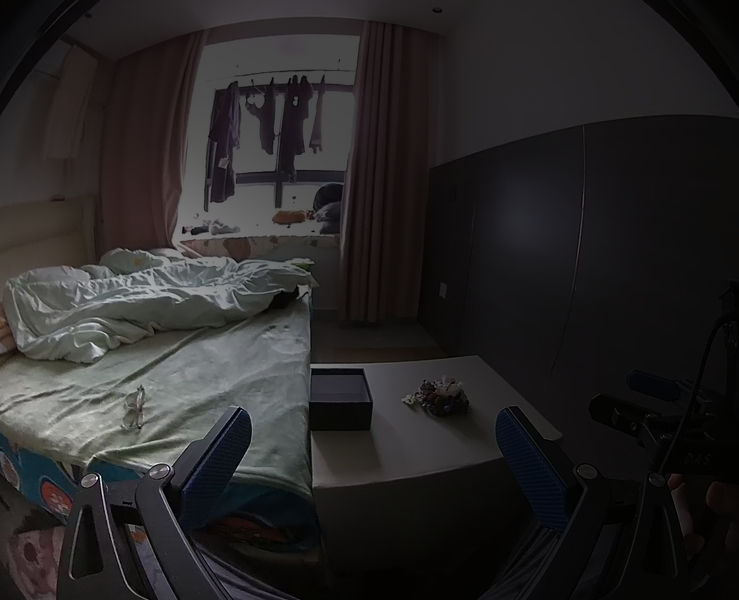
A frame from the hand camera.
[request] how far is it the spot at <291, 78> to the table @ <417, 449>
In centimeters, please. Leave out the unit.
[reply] 269.3
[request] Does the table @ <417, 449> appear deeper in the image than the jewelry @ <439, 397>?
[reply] no
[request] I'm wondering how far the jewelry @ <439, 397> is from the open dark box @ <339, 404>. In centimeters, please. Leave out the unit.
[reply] 18.7
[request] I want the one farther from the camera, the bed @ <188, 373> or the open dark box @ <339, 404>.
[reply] bed
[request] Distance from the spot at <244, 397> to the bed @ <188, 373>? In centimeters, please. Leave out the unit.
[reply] 17.6
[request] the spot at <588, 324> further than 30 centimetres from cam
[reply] yes
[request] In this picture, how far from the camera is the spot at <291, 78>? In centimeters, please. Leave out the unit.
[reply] 190.1
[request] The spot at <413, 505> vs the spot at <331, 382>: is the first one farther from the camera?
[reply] no
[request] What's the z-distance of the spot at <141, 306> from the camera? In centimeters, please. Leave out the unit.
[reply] 74.2
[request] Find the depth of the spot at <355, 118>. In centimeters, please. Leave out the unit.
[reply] 167.4
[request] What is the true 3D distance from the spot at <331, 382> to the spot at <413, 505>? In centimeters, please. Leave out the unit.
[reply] 25.5
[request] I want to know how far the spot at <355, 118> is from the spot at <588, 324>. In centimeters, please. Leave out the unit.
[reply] 176.4
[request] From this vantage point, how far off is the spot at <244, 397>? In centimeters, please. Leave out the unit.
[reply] 50.6
